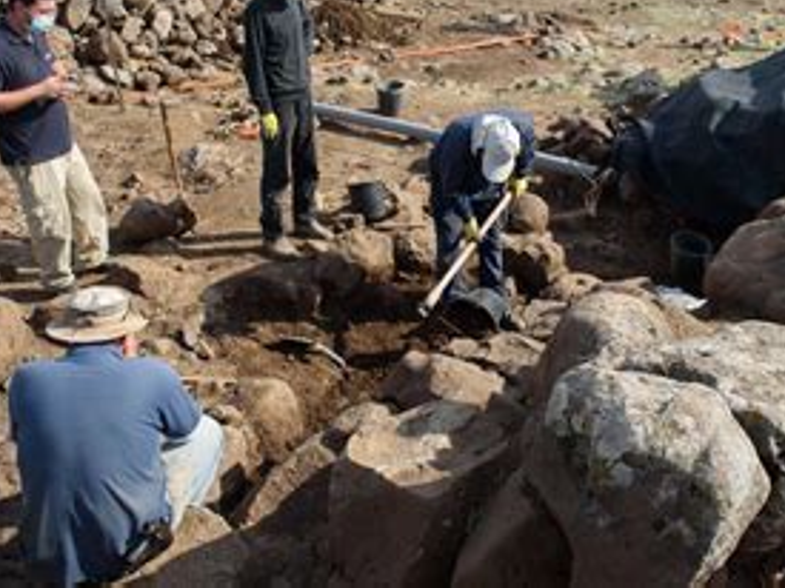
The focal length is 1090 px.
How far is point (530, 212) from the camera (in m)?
7.430
